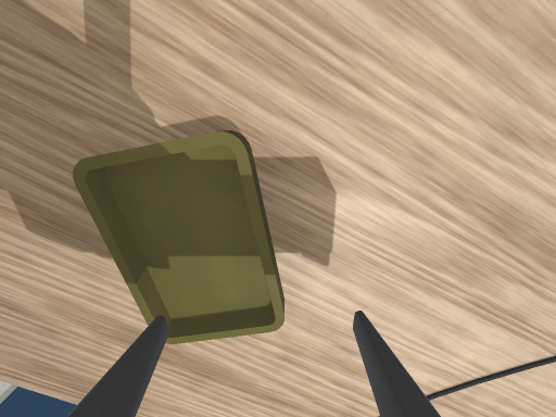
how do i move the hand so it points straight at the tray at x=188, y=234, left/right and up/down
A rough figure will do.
2 inches left, 1 inch up.
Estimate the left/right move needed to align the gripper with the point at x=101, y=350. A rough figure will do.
6 inches left.
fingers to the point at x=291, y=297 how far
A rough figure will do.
Approximately 2 inches.
